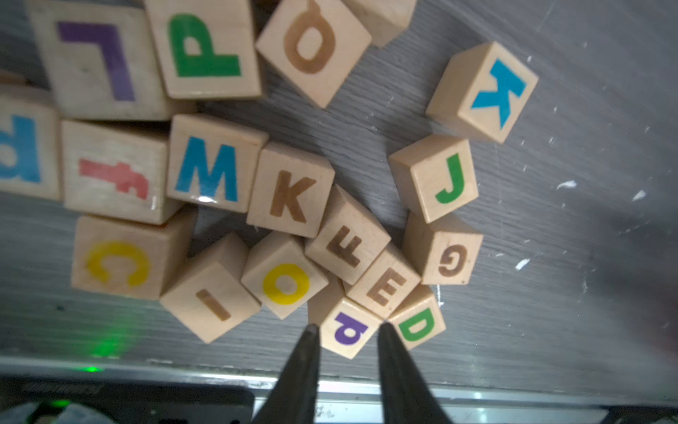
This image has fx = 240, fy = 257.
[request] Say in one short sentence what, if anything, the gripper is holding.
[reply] The gripper does not appear to be holding anything.
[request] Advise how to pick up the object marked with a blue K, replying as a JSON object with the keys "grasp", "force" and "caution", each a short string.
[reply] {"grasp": "pinch two opposite flat sides", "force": "light to moderate", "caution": "align the fingers with its tilted faces so it does not twist"}
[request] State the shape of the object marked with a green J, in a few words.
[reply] A cube
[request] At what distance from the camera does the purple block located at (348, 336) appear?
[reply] Approximately 0.123 m.
